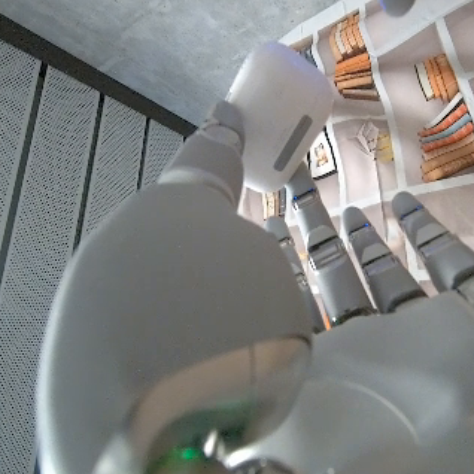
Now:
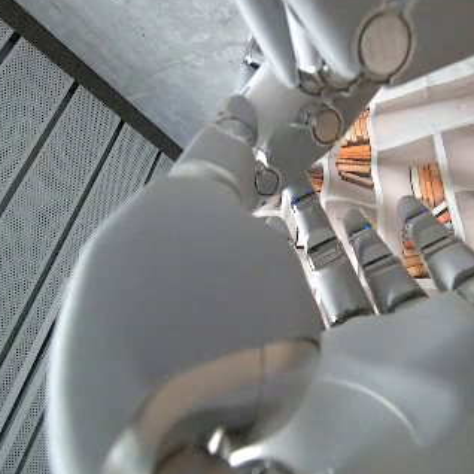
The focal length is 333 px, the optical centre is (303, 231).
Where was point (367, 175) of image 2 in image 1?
[370, 86]
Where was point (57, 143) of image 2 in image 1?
[45, 133]
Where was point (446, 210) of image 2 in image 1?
[462, 102]
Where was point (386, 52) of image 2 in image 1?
moved
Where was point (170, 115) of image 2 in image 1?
[149, 76]
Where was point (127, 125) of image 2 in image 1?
[108, 99]
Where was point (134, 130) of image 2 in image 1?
[117, 102]
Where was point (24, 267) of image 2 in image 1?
[52, 263]
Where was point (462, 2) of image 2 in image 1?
out of view
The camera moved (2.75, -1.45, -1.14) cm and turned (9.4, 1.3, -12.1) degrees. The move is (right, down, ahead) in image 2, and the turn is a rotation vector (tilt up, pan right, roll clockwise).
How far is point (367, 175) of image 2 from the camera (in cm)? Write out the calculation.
Match in image 1: (370, 86)
Lens distortion: small, but non-square pixels can throw off triangulation
Estimated depth ≈ 82.4 cm
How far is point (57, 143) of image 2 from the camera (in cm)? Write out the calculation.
Match in image 1: (45, 133)
Lens distortion: small, but non-square pixels can throw off triangulation
Estimated depth ≈ 117.2 cm
